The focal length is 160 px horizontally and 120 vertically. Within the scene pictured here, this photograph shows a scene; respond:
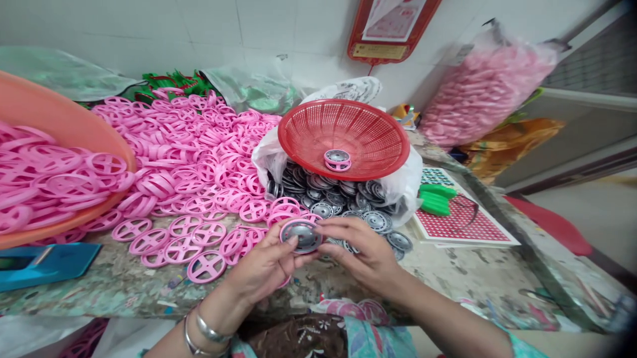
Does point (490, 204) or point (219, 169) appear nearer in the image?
point (219, 169)

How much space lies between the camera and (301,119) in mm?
403

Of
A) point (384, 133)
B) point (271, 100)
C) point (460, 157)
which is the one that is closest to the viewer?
point (384, 133)

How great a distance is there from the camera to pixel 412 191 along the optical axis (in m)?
0.40

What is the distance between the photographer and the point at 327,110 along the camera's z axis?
16.77 inches

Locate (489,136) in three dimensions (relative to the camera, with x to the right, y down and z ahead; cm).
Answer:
(112.2, -37.9, 121.9)

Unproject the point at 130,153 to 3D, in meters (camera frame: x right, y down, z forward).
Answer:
(-0.468, -0.085, 0.319)

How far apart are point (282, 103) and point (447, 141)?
95.8 centimetres

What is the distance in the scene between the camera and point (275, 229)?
0.24m

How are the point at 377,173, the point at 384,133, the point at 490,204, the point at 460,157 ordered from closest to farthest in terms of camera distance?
the point at 377,173, the point at 384,133, the point at 490,204, the point at 460,157

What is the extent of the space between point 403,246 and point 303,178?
0.989 ft

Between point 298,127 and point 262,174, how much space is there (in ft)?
0.63

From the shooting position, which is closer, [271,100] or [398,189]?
[398,189]

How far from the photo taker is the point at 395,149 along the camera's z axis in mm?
397

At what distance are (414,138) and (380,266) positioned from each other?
2.969 feet

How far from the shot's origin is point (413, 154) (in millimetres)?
488

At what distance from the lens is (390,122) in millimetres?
409

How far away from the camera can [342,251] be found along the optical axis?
7.45 inches

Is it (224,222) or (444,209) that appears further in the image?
(444,209)

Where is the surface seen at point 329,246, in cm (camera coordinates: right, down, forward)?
(1.1, 10.4, 18.7)

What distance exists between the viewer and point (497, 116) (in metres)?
0.91

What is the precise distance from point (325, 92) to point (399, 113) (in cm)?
62.8

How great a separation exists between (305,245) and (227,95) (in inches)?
30.61
